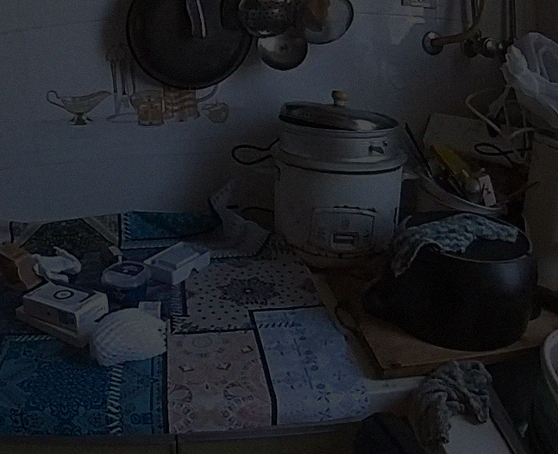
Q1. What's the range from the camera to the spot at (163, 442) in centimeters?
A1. 65.3 cm

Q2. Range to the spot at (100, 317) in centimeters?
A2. 75.7 cm

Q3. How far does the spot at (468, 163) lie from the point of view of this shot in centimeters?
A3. 100.4 cm

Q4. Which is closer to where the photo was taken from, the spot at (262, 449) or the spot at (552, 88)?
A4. the spot at (262, 449)

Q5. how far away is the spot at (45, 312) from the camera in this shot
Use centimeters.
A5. 72.8 cm

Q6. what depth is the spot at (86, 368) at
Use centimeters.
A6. 66.5 cm

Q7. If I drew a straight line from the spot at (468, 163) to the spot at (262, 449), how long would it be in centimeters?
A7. 66.2 cm

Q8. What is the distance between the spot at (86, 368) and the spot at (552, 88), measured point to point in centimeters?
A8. 85.3 cm

